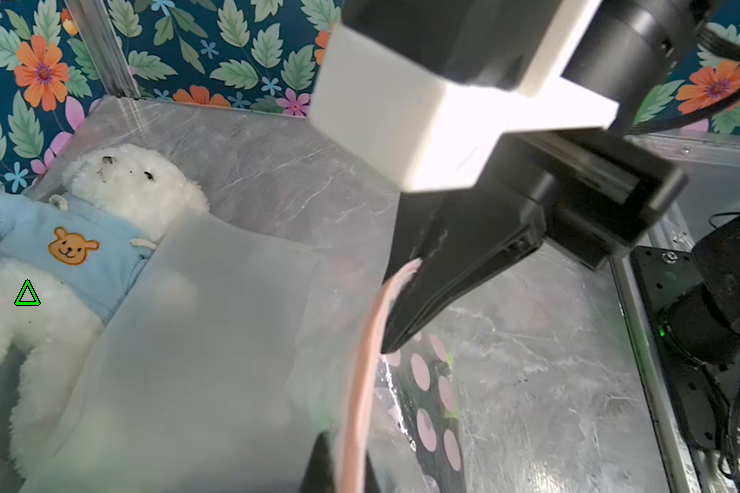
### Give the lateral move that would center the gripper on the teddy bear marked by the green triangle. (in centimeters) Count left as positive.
26.9

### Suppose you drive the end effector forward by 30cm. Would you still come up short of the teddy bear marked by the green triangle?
No.

